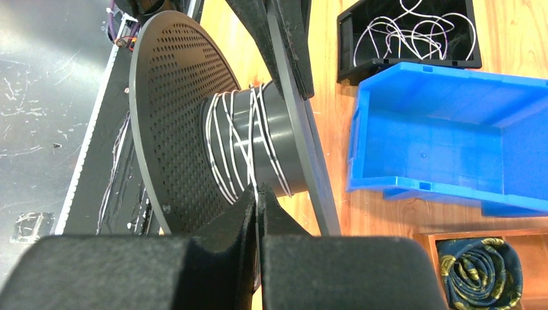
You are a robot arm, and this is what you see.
Which has the larger depth value, the surface at <435, 185> or the surface at <231, 152>?
The surface at <435, 185>
What's the camera depth reading for the surface at <66, 196>, in cm?
42.2 centimeters
The surface at <45, 172> and the surface at <417, 245>: which one is nearer to the camera?
The surface at <417, 245>
Compare the depth of the surface at <267, 208> and the surface at <202, 97>; which is closer to the camera?
The surface at <267, 208>
Let me check the distance from the surface at <231, 152> to the surface at <202, 97>. Report lengths in cm.
4.4 centimeters
